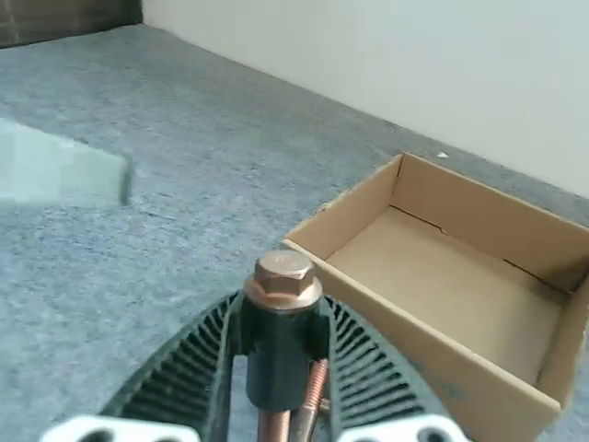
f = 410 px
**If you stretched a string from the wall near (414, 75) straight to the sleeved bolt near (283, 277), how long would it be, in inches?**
They're about 16.1 inches apart.

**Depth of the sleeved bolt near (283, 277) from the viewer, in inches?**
The depth is 4.3 inches.

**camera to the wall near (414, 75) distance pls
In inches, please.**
It's 18.0 inches away.

